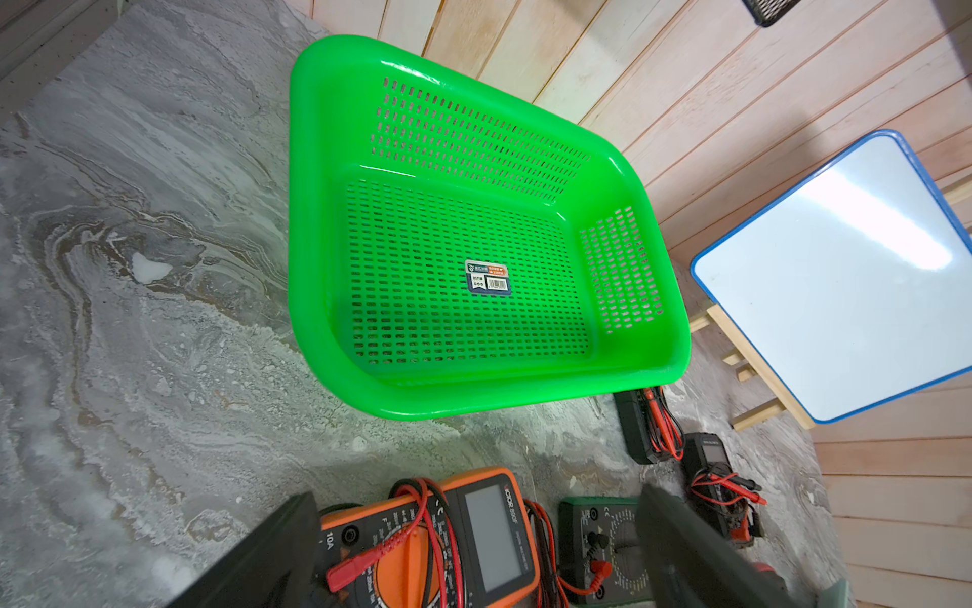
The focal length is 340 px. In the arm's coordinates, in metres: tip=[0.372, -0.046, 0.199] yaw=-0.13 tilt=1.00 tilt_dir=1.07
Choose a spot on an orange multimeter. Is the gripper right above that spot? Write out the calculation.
Orange multimeter: at (481, 526)
Where the gripper would land: (349, 487)
Offset right in the picture ≈ 0.084 m
Offset up in the picture ≈ -0.023 m
Picture right, in the arm's axes = (cos(yaw), sin(yaw)) = (cos(-0.13), sin(-0.13)) = (0.992, -0.130)
Picture up, in the arm's axes = (-sin(yaw), cos(yaw)) = (0.130, 0.992)
Move = offset right * picture right + offset up * picture up = 0.084 * (0.992, -0.130) + (-0.023) * (0.130, 0.992) = (0.080, -0.034) m
Target = tip + move = (0.372, -0.046) + (0.080, -0.034) = (0.452, -0.080) m
Distance to move = sqrt(0.080^2 + (-0.034)^2) = 0.087 m
Lined up (within 0.02 m)? 0.087 >= 0.02, so no
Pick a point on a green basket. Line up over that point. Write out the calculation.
Green basket: at (460, 199)
Where the gripper would land: (349, 487)
Offset right in the picture ≈ 0.077 m
Offset up in the picture ≈ 0.268 m
Picture right, in the arm's axes = (cos(yaw), sin(yaw)) = (cos(-0.13), sin(-0.13)) = (0.992, -0.130)
Picture up, in the arm's axes = (-sin(yaw), cos(yaw)) = (0.130, 0.992)
Move = offset right * picture right + offset up * picture up = 0.077 * (0.992, -0.130) + 0.268 * (0.130, 0.992) = (0.111, 0.256) m
Target = tip + move = (0.372, -0.046) + (0.111, 0.256) = (0.483, 0.210) m
Distance to move = sqrt(0.111^2 + 0.256^2) = 0.279 m
Lined up to begin with (within 0.02 m)? 0.279 >= 0.02, so no
